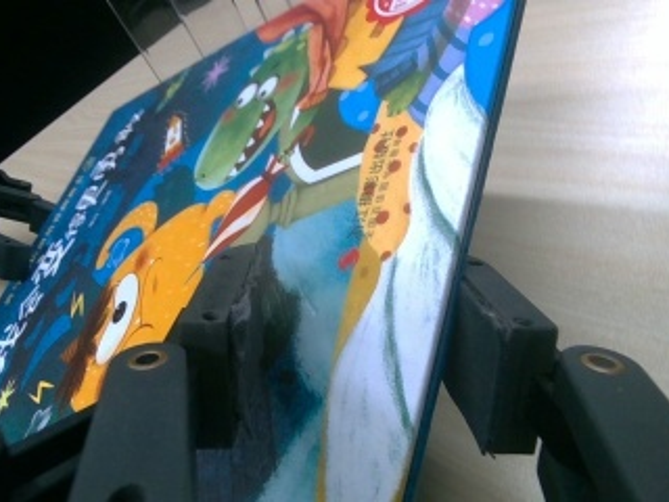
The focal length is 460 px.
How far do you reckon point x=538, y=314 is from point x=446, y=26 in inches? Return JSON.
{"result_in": 3.0}
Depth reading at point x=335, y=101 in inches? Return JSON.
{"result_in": 5.4}
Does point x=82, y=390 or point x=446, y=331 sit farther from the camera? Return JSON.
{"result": "point x=82, y=390"}
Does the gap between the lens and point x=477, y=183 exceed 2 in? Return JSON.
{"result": true}
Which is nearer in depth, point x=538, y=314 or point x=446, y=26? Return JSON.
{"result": "point x=538, y=314"}
